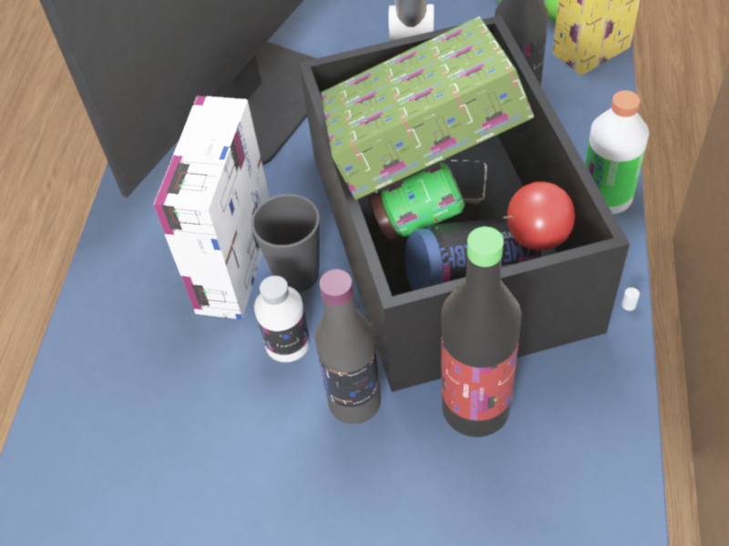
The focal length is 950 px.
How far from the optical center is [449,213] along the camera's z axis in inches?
41.17

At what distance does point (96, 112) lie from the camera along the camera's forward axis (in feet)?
3.471

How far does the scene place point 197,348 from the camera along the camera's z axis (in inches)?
44.28

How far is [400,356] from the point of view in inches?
39.95

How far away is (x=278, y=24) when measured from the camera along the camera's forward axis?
1.333m

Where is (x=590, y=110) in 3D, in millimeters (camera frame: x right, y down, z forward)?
(312, -225, 1309)

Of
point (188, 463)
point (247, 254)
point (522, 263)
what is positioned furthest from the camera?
point (247, 254)

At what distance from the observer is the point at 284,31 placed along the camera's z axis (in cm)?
145.2

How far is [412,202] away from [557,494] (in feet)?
1.136

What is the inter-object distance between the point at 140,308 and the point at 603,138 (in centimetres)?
59.4

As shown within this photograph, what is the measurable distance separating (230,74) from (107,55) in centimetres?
25.5

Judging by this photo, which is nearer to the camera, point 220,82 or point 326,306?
point 326,306

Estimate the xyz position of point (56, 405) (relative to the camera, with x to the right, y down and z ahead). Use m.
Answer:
(-0.355, 0.153, 1.092)

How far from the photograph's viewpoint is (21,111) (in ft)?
8.815

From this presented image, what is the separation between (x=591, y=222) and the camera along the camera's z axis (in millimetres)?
1018

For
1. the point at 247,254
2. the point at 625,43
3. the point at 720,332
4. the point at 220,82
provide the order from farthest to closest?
the point at 720,332 > the point at 625,43 > the point at 220,82 > the point at 247,254

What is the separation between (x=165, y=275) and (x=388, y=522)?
0.431 metres

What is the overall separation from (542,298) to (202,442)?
0.405m

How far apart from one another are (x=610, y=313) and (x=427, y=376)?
8.57 inches

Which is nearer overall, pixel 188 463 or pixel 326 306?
pixel 326 306

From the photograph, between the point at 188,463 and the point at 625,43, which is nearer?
the point at 188,463

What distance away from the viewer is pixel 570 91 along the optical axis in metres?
1.334

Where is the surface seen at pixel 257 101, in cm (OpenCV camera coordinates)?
(-15.3, -24.5, 135.1)
